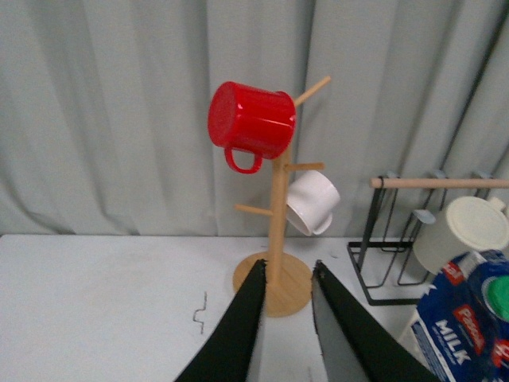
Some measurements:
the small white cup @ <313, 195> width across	3.3 in
